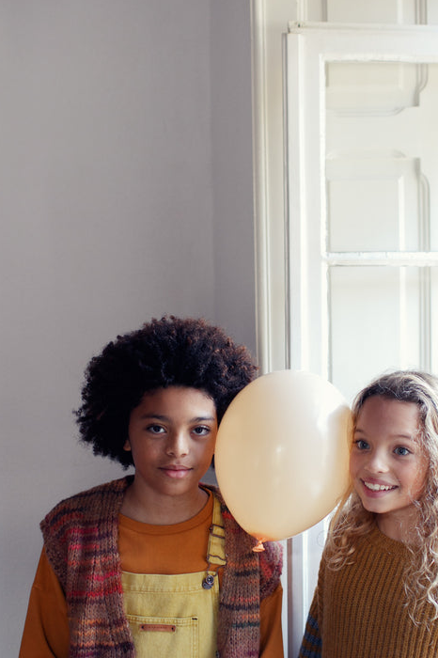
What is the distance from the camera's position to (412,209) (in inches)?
60.2

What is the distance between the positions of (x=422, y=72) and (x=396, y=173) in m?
0.19

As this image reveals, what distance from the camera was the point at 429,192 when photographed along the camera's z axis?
153 centimetres

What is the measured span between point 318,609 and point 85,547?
43cm

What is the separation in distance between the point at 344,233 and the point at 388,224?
0.28ft

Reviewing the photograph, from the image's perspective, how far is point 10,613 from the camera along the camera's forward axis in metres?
1.75

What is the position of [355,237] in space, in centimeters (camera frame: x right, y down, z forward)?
(26, -17, 151)

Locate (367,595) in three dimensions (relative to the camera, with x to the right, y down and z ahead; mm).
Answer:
(235, 423, 1228)

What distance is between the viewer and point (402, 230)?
4.97 ft

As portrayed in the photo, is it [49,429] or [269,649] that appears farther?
[49,429]

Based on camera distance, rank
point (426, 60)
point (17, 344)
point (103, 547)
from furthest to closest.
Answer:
1. point (17, 344)
2. point (426, 60)
3. point (103, 547)

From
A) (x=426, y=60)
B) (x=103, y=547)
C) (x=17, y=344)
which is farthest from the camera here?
(x=17, y=344)

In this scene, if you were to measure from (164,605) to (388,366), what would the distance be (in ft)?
2.03

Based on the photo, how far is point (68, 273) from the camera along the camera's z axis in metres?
1.81

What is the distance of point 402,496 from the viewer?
3.84 feet

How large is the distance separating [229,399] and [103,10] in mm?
1030

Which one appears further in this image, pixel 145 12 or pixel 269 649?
pixel 145 12

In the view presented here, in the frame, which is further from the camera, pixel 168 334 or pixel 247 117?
pixel 247 117

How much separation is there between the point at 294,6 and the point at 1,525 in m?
1.24

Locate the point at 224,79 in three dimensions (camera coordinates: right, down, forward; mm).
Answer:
(11, -549, 1809)

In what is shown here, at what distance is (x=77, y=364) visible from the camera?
180cm

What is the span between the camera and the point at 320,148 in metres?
1.48

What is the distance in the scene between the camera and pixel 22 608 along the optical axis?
5.77 feet
